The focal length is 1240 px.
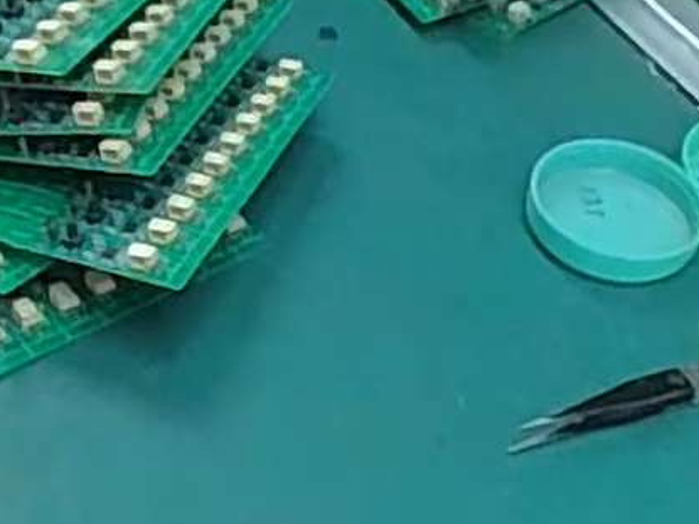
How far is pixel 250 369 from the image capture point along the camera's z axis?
0.41 meters

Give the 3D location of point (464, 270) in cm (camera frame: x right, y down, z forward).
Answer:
(4.1, 0.3, 45.3)

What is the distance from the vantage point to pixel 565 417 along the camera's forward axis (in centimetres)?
40.1

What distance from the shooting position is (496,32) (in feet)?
1.85

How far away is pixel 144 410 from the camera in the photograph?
396 millimetres

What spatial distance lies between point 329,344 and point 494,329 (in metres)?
0.06

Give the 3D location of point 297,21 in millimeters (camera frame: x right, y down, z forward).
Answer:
(-22, -102, 522)

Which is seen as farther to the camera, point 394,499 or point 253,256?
point 253,256

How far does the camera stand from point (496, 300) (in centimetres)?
44.3

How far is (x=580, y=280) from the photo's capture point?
45.4 cm

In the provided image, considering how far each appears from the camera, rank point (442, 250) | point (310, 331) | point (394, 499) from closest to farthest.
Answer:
point (394, 499), point (310, 331), point (442, 250)

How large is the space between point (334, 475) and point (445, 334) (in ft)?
0.24

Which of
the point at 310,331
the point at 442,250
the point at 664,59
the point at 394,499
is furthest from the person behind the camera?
the point at 664,59

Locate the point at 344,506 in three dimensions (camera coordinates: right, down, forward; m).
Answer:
(-0.002, 0.073, 0.372)

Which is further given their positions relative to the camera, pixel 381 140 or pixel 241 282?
pixel 381 140

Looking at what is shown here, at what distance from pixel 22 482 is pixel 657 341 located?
217 mm

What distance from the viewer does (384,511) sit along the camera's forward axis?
1.223 feet

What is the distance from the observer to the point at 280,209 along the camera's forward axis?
461 millimetres

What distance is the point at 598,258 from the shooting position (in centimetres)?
46.1

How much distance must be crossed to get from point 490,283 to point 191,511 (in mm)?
143

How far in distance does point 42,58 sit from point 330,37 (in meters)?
0.17

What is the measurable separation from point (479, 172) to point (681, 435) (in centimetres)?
13.6

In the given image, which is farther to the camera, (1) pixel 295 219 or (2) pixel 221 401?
(1) pixel 295 219
